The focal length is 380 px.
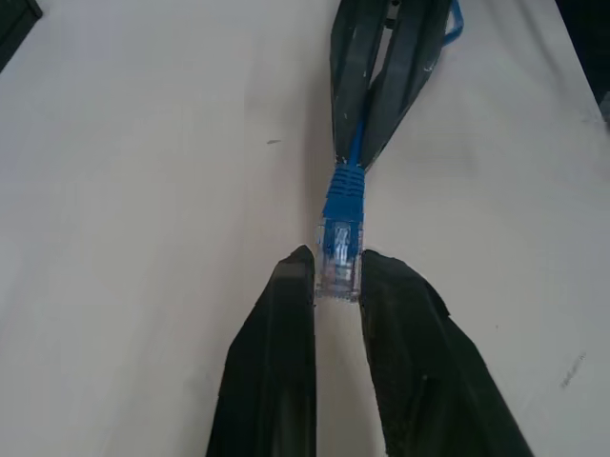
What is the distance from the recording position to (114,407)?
12.4 cm

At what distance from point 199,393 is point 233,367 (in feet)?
0.239

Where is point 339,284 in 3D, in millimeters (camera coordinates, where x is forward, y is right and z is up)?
(97, 9, -14)

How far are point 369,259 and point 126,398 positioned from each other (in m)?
0.097

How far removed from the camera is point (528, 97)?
19.6 cm

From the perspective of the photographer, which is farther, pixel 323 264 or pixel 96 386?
pixel 96 386

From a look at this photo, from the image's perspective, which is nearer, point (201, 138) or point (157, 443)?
point (157, 443)

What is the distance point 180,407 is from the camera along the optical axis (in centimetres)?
12.4

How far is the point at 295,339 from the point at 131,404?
0.091 m

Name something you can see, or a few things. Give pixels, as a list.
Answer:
- clear plug (338, 263)

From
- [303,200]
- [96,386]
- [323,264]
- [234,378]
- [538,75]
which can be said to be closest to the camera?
[234,378]

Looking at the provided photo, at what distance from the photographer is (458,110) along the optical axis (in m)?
0.189

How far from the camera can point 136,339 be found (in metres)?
0.135

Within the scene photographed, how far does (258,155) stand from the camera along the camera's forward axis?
0.582ft

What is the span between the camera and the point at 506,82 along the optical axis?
20.2 centimetres

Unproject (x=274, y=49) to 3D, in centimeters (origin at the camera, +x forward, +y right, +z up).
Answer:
(21.9, -1.8, 10.6)

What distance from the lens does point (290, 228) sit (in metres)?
0.157

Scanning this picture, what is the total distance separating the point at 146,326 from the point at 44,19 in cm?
24.5
